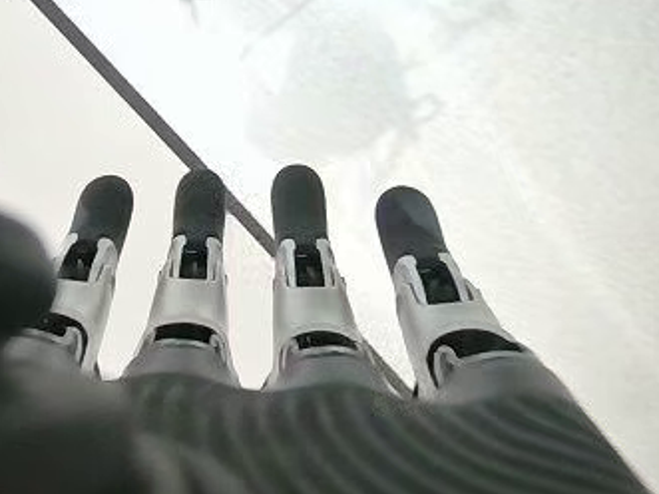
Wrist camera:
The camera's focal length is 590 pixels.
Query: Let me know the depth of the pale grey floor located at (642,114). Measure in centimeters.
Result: 59.9 cm.
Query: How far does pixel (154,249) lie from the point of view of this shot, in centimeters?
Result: 40.2 cm.
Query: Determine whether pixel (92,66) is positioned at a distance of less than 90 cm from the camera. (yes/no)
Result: Yes.
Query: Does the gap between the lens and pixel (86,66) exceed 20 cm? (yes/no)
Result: Yes.
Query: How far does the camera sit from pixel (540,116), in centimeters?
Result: 59.1 cm.
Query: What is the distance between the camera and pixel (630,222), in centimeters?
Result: 65.4 cm.
